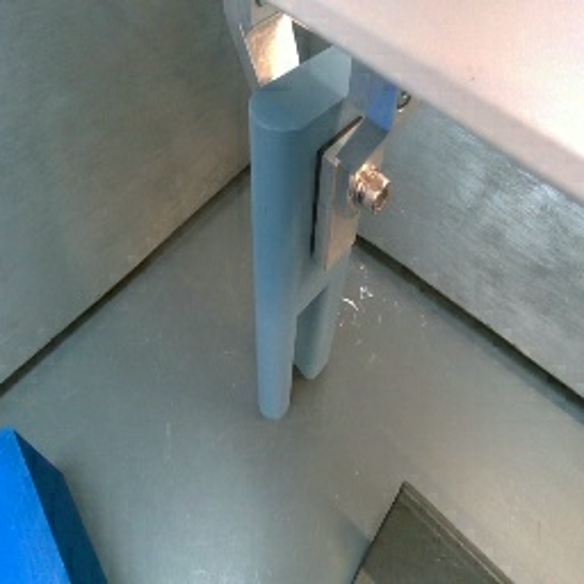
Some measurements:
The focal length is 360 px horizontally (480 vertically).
What distance separates pixel (x=126, y=270) from the camera?
a. 256mm
b. 512mm
a. 256mm

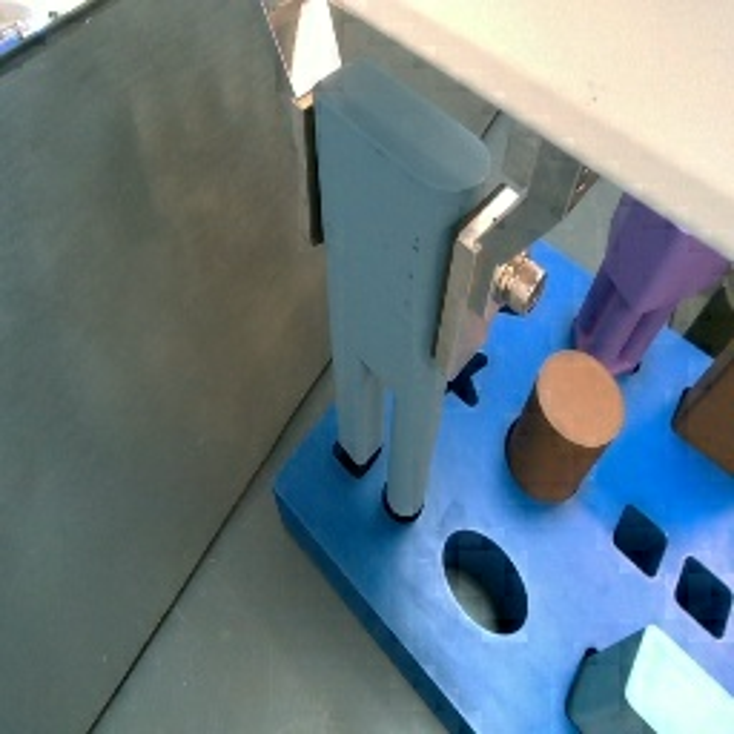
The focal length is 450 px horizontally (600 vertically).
What distance separates pixel (x=586, y=425) from the camera?
a. 461mm
b. 203mm
c. 134mm
d. 306mm
b. 203mm

